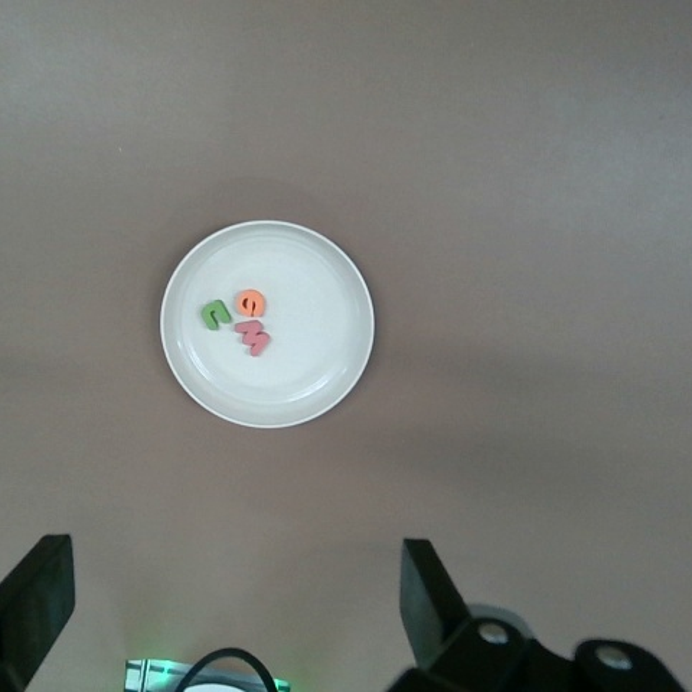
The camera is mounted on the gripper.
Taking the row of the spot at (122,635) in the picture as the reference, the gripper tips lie above it.
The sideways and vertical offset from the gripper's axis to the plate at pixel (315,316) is 49 mm right and 47 mm up.
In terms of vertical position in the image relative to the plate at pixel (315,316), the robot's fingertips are further down.
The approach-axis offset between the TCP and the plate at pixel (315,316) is 380 mm.
